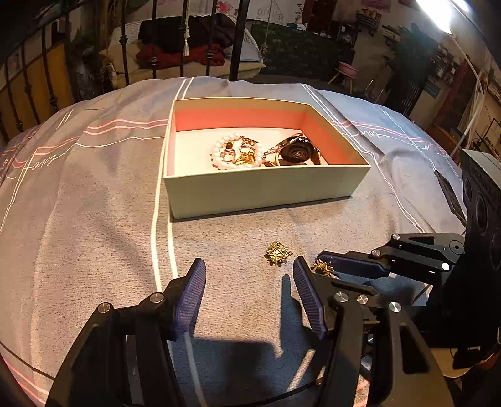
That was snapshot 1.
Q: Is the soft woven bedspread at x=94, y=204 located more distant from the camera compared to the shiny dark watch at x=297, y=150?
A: No
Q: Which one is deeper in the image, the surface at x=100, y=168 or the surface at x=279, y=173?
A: The farther one is the surface at x=100, y=168.
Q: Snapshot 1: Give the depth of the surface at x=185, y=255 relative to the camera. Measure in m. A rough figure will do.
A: That's 0.14 metres.
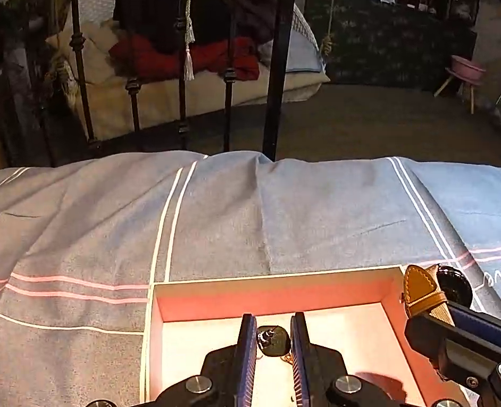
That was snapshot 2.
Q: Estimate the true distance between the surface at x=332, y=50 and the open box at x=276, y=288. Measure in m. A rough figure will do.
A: The distance is about 2.28 metres.
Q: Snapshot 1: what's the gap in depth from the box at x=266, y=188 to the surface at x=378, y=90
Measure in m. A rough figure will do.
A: The surface at x=378, y=90 is farther by 1.77 metres.
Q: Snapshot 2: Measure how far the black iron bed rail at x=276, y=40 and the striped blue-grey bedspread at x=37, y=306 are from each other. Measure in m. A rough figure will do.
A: Roughly 0.72 metres.
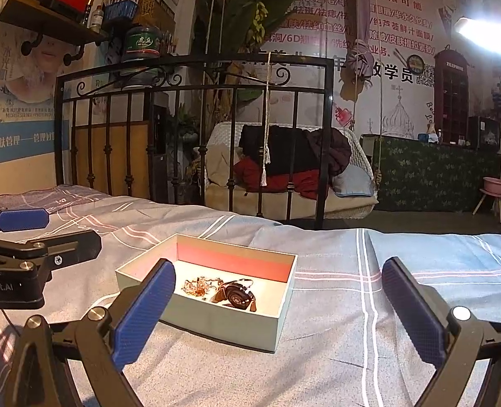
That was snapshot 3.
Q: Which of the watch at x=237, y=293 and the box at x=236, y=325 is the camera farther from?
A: I'd go with the watch.
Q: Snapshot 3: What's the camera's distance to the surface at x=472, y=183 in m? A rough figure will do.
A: It's roughly 2.02 metres from the lens.
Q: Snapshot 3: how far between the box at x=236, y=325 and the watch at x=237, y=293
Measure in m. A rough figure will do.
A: My estimate is 0.06 metres.
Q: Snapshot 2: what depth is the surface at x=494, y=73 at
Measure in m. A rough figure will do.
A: It's 2.21 metres away.
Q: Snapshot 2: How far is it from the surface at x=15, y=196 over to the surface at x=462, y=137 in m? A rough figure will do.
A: Estimated: 2.36 metres.
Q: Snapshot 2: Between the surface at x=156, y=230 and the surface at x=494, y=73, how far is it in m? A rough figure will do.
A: ~3.23 metres
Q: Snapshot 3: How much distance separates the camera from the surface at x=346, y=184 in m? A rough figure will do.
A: 1.48 metres.
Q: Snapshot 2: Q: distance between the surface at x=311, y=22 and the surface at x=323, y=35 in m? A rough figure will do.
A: 0.13 metres
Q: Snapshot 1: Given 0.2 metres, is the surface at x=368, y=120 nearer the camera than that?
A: No
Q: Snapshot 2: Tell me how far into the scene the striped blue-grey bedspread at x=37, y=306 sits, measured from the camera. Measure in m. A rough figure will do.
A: 0.23 metres, roughly.
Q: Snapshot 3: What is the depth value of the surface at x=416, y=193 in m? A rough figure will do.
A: Maybe 2.15 metres.
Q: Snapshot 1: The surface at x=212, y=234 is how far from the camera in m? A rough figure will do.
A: 0.15 metres from the camera.
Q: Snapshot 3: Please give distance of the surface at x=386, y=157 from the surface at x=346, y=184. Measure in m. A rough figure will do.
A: Roughly 1.00 metres.
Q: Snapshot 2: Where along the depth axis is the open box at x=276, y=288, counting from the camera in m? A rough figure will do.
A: It's about 0.24 metres away.
